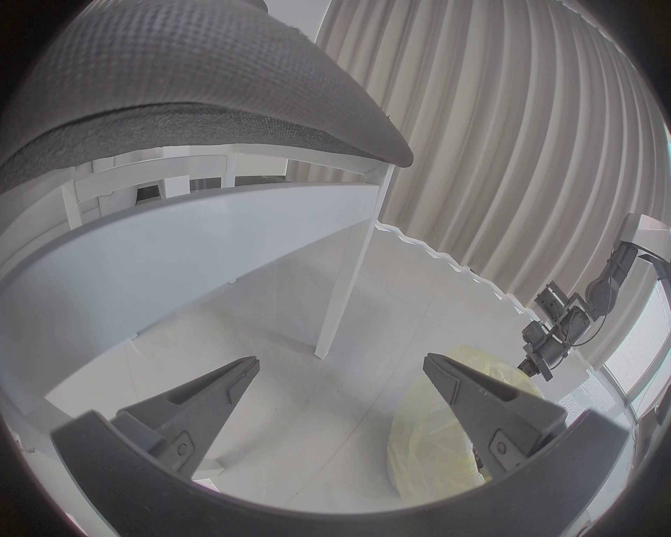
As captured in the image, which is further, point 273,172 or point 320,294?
point 273,172

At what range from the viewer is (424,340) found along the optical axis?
539mm

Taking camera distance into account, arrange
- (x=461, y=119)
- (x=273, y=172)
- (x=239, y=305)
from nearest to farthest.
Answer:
(x=239, y=305) < (x=461, y=119) < (x=273, y=172)

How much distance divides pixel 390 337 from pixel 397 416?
23.3 centimetres

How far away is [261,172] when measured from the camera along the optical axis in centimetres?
152.1

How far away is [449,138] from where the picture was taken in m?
0.850

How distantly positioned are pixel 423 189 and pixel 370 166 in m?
1.065

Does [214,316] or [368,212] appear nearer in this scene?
[368,212]

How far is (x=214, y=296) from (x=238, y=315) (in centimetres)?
11.8

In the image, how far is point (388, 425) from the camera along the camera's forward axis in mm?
307

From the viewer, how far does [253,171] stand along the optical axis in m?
1.451

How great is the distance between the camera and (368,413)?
1.070ft

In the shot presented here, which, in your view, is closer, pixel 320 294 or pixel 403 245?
pixel 320 294

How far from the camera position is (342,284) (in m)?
0.299

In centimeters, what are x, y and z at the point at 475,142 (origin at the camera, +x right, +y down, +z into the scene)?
(82.1, -74.1, 76.9)

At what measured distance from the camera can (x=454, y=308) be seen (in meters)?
0.716

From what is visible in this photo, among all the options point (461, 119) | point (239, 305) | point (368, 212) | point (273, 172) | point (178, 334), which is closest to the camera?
point (368, 212)

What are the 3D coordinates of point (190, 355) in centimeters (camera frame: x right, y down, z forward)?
(-33.8, 20.3, 32.1)

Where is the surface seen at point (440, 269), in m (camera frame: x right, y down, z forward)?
(0.645, 0.009, 1.029)

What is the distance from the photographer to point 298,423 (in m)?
0.283

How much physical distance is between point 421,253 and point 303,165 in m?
1.332

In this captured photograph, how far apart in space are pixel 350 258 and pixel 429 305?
57.7 cm

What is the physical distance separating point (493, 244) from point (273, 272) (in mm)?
1250
